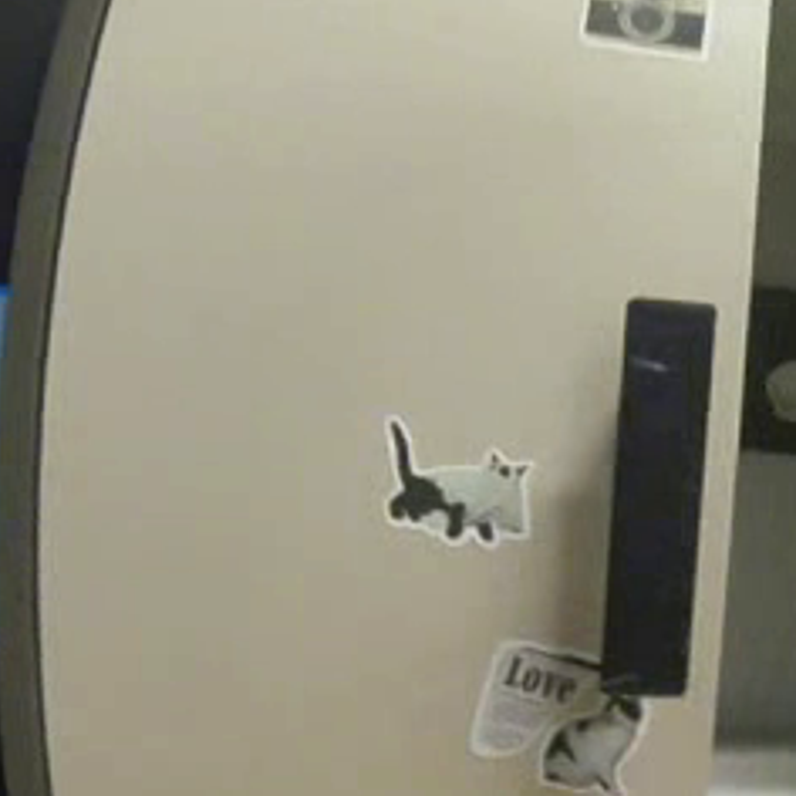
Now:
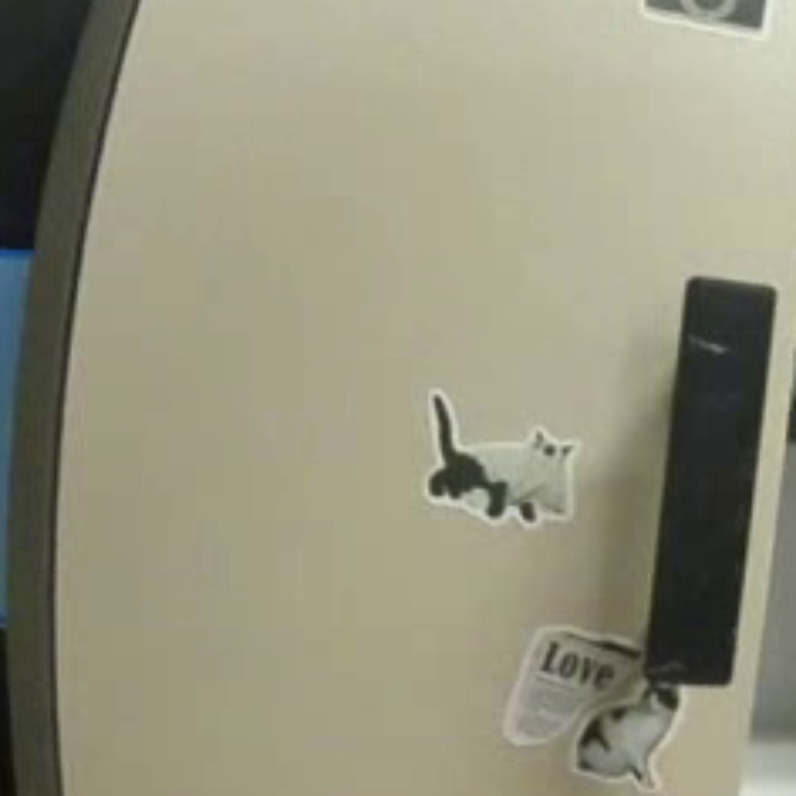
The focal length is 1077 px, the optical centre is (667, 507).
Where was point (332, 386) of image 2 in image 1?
[293, 414]
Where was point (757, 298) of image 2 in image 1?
[698, 317]
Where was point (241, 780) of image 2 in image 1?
[222, 795]
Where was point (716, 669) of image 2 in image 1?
[672, 680]
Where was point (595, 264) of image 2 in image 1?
[542, 289]
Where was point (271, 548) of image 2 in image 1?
[242, 571]
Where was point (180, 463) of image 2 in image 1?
[152, 492]
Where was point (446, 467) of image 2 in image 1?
[406, 490]
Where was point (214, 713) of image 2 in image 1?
[194, 731]
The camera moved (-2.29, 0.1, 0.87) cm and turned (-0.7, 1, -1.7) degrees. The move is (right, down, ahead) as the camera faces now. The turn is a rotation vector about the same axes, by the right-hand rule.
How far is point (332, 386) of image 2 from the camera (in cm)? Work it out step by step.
Match in image 1: (293, 414)
Lens distortion: too large to triangulate
Depth by eye ~ 35.2 cm
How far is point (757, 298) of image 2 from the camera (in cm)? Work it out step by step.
Match in image 1: (698, 317)
Lens distortion: too large to triangulate
Depth by eye ~ 34.9 cm
